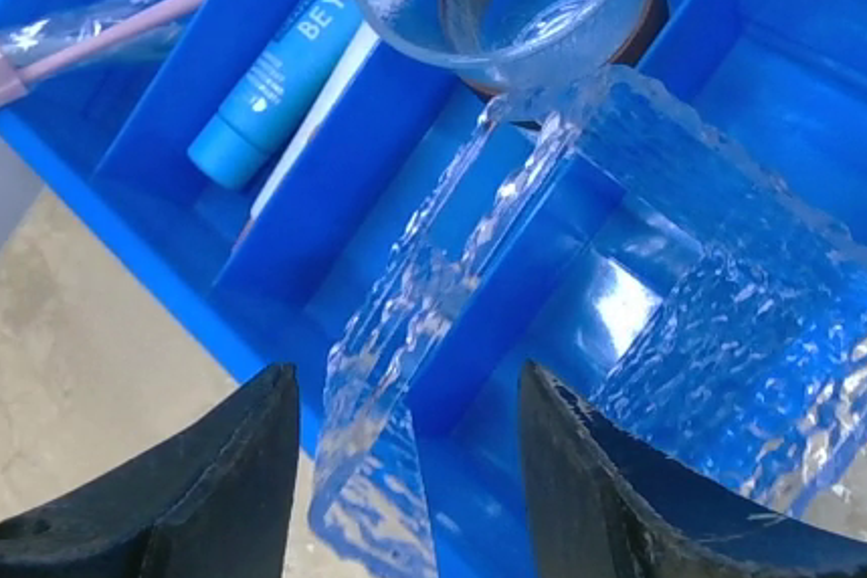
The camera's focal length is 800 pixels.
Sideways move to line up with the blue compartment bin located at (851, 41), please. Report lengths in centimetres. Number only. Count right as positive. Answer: +12.9
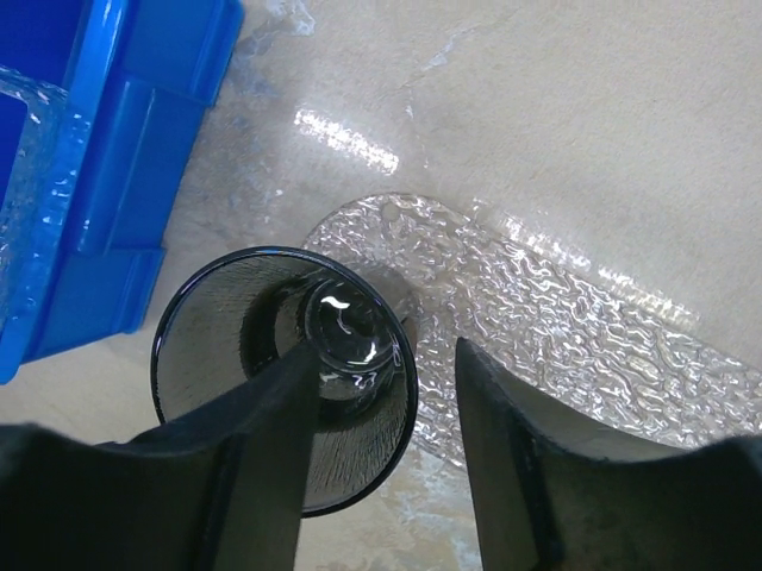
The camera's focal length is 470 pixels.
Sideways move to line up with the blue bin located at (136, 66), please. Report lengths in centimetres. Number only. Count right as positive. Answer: -9.8
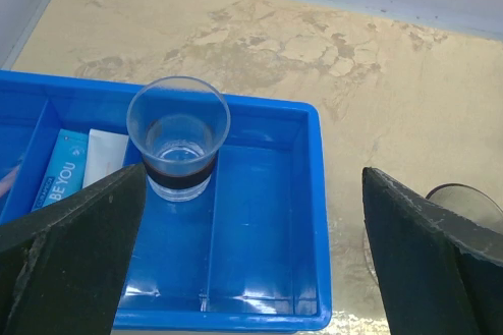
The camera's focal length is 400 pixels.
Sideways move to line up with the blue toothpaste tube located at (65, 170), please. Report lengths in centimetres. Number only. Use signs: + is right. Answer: -18.7
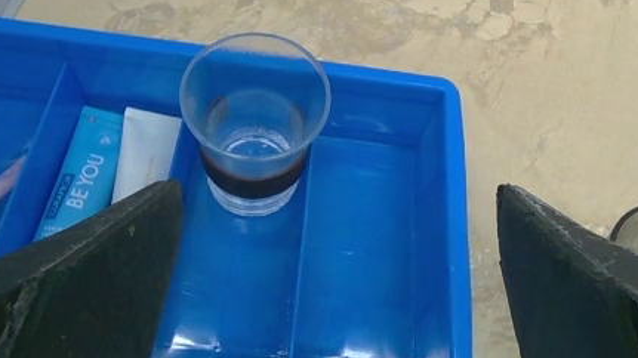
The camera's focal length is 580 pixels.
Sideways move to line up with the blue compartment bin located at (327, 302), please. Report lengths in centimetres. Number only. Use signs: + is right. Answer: -1.8
